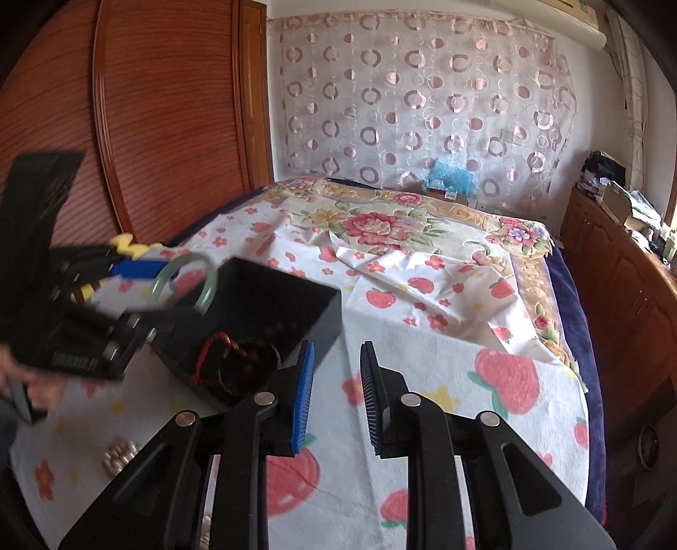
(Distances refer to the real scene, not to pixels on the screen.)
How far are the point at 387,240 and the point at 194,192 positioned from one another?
843 mm

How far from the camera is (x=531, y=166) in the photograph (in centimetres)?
131.2

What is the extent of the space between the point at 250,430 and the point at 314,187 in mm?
1350

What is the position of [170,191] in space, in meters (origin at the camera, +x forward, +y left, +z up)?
(0.843, 0.668, 0.377)

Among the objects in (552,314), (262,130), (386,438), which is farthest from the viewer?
(262,130)

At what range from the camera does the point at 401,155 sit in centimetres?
174.0

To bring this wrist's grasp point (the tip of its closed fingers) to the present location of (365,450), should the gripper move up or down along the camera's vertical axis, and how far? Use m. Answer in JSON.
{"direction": "down", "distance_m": 0.084}

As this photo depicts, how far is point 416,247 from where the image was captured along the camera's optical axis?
903mm

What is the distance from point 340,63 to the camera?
4.662 feet

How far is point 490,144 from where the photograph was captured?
4.606 feet

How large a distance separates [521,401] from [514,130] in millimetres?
1897

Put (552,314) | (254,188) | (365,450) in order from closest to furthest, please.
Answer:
(365,450), (552,314), (254,188)

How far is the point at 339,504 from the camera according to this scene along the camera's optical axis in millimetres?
130

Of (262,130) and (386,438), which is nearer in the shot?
(386,438)

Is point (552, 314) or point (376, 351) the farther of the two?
point (552, 314)

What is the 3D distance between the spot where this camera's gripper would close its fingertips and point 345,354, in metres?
0.107

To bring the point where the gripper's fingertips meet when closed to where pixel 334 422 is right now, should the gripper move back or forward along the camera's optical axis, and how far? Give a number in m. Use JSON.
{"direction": "forward", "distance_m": 0.052}

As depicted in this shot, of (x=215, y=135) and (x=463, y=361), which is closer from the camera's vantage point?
(x=463, y=361)

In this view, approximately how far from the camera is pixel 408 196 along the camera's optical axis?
4.018 ft

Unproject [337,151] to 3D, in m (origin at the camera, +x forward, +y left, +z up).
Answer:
(1.905, -0.006, 1.073)

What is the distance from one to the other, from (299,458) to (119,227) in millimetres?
982

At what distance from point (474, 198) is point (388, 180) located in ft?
2.223

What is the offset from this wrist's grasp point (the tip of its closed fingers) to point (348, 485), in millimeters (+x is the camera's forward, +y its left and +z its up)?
(12, -7, -102)

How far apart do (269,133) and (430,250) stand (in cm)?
187.5

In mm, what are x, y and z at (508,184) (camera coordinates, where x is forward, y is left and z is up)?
(1477, -1235, 724)

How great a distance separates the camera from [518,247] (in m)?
0.903

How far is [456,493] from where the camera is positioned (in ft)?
0.133
